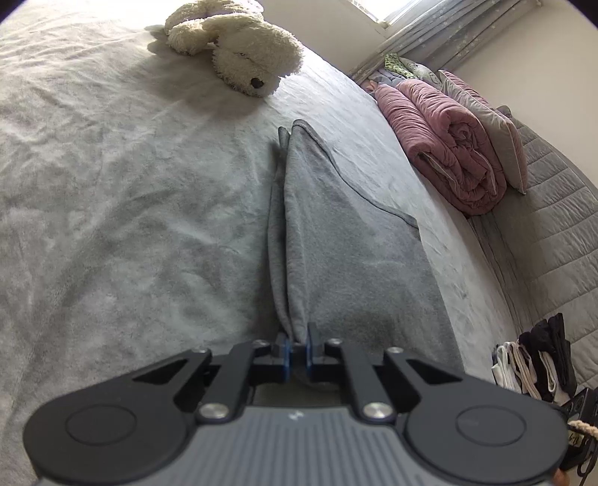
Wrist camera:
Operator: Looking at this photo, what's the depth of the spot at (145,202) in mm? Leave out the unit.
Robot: 163
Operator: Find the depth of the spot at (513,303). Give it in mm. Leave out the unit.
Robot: 767
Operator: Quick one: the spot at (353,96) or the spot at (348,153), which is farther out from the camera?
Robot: spot at (353,96)
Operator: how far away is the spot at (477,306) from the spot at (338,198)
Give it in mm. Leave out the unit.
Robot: 498
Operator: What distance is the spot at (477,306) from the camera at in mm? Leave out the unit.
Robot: 552
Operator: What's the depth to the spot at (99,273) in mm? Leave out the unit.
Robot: 123
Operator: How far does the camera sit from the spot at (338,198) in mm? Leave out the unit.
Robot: 284
